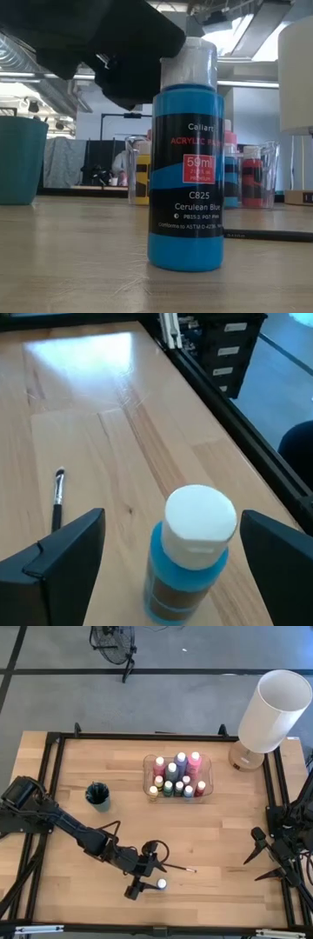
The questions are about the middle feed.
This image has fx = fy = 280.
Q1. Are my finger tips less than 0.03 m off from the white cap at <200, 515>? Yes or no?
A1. yes

